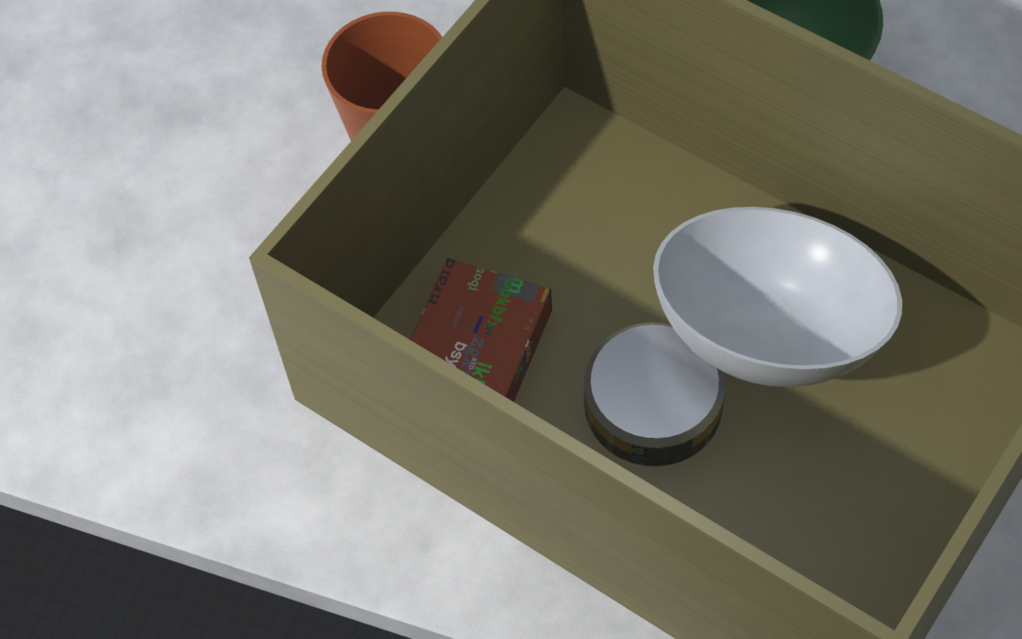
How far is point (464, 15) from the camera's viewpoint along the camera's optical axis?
1052 millimetres

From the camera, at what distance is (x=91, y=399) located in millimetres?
1129

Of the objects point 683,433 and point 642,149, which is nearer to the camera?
point 683,433

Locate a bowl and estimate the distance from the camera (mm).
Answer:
(775, 295), 1126 mm

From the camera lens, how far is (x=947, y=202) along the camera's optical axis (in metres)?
1.069

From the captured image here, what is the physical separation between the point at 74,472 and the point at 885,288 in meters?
0.510

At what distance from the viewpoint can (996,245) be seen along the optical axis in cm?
107.3

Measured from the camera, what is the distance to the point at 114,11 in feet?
4.215

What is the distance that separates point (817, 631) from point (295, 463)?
0.359 metres

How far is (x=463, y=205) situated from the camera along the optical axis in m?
1.182

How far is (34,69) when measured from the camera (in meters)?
1.262

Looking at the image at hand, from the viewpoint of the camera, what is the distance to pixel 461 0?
4.188ft

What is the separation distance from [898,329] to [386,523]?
34.3 centimetres

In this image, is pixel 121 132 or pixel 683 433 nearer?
pixel 683 433

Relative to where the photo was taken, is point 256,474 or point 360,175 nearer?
point 360,175

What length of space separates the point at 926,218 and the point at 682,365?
0.176 meters

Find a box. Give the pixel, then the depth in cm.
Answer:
(485, 324), 110.7 cm

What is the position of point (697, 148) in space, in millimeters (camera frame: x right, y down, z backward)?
(124, -113, -1190)

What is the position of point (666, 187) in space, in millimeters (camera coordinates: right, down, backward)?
(103, -88, -1186)
